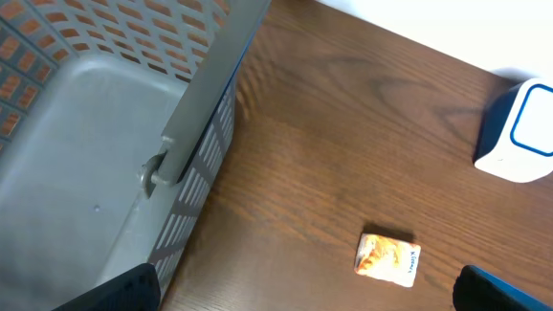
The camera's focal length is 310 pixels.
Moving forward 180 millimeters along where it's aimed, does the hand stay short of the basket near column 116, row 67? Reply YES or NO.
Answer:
YES
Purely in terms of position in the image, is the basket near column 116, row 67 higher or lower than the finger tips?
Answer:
higher
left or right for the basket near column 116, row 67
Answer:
left
